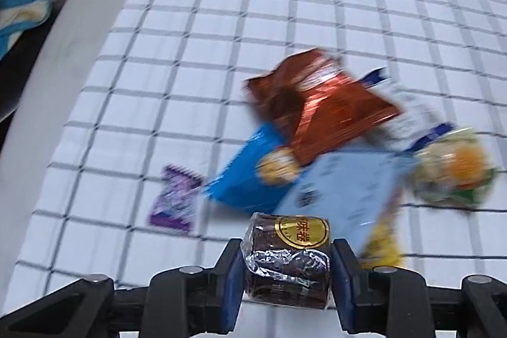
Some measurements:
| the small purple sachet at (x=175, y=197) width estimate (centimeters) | 3 |
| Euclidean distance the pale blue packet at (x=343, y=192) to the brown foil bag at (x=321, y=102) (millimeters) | 70 |
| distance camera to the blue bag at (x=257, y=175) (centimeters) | 26 |
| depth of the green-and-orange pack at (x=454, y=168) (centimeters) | 28 |
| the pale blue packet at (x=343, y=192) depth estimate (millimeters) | 230 |
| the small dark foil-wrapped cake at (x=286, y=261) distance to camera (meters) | 0.14 |
